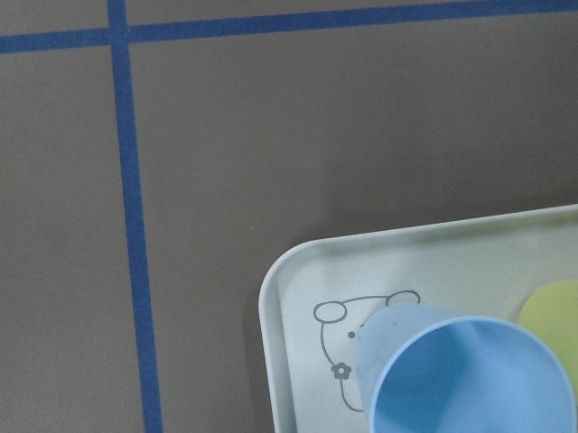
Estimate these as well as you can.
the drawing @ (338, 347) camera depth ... 23.3 centimeters.
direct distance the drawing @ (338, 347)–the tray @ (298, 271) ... 4.8 centimeters.
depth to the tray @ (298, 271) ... 23.2 centimeters.
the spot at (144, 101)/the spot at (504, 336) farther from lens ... The spot at (144, 101).
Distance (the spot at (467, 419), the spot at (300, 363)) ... 8.7 centimeters.
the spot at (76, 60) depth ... 23.2 centimeters.
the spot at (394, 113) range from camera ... 23.9 centimeters.
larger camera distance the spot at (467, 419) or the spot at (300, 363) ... The spot at (300, 363).
